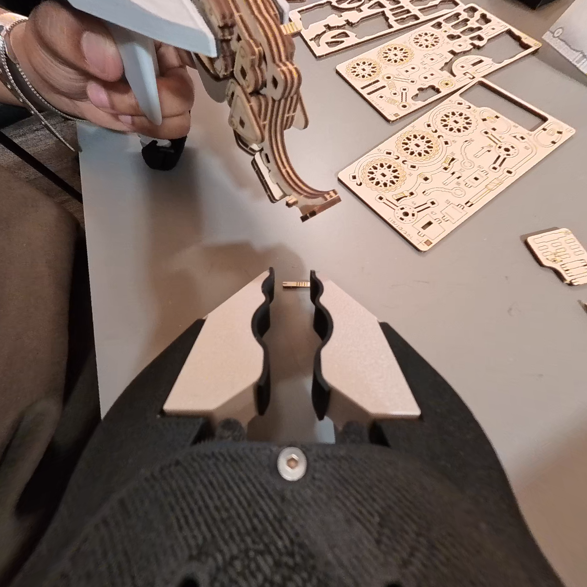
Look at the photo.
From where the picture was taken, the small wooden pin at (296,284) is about 6.6 in away.
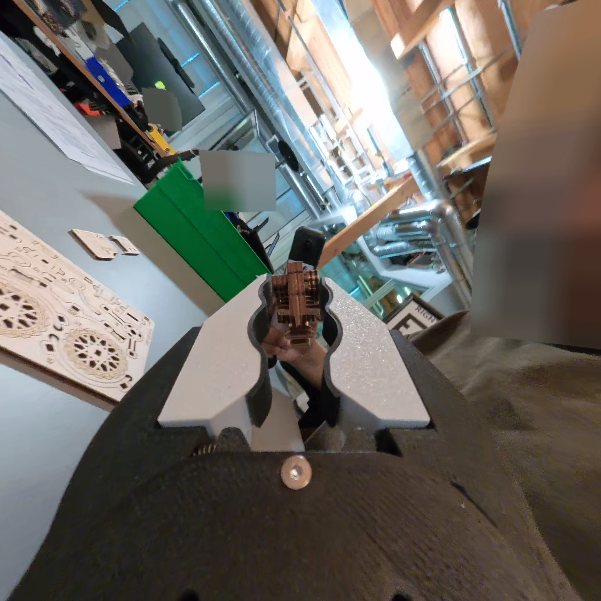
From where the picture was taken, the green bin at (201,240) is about 16.8 in away.
